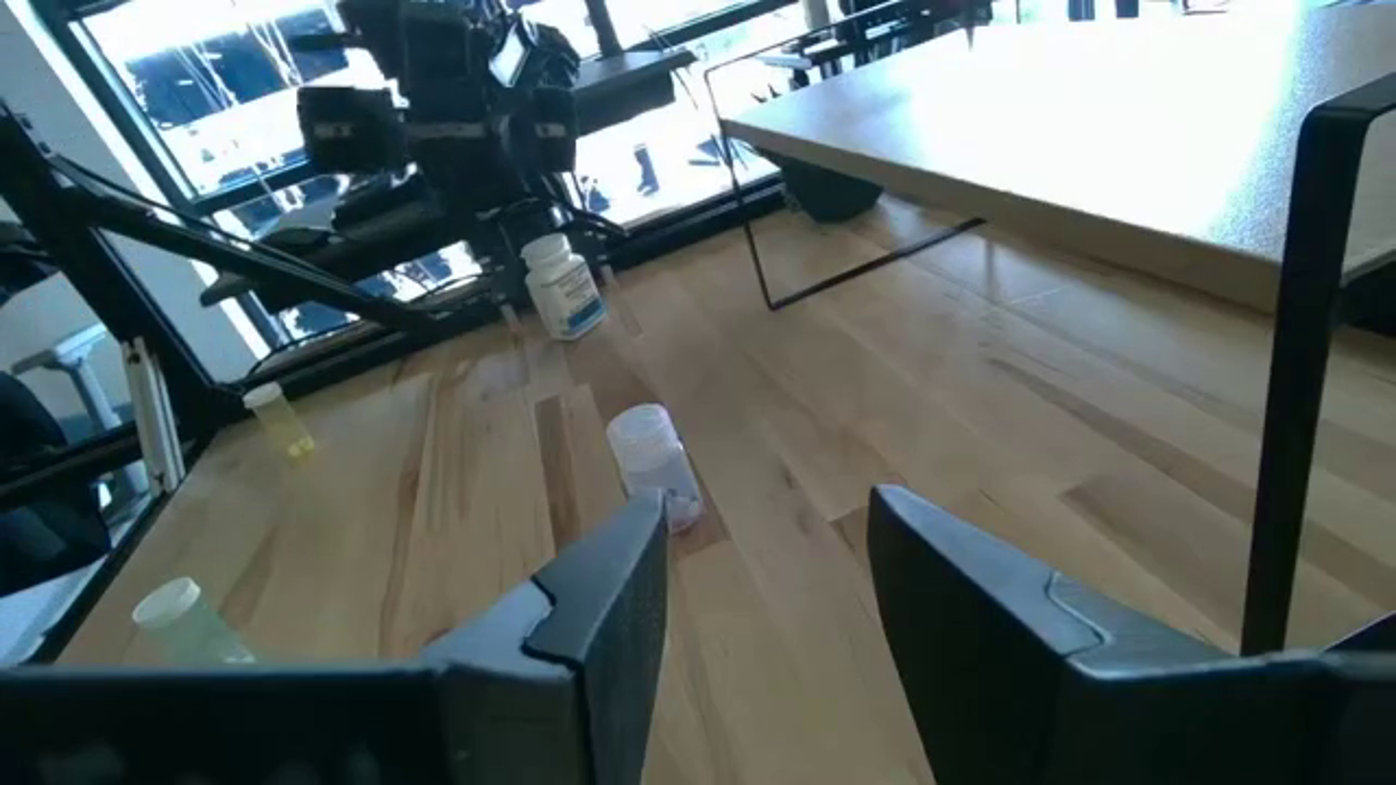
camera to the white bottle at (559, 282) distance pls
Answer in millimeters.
Roughly 591 mm
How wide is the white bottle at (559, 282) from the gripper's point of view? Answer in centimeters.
Roughly 5.4 cm
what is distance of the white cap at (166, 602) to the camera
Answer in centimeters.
Roughly 32.9 cm
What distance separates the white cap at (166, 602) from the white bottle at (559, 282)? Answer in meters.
Roughly 0.349 m
